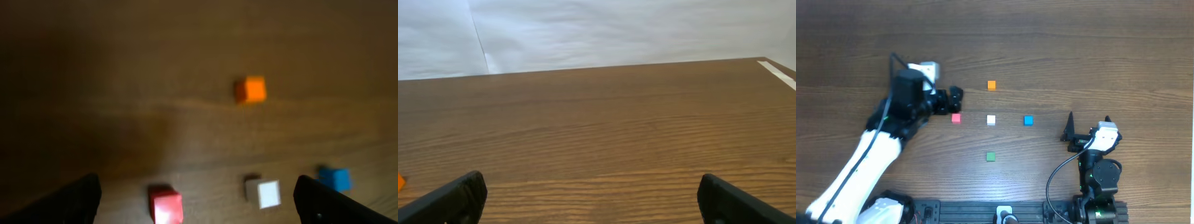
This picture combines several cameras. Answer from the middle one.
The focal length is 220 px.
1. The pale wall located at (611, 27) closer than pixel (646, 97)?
No
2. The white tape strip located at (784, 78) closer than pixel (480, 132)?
No
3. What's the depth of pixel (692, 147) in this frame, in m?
Roughly 0.349m.
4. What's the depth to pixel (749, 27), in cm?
Close to 61.2cm.
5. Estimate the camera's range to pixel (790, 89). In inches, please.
I'd say 19.6in.
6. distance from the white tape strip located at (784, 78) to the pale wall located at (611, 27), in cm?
43.7cm or so.
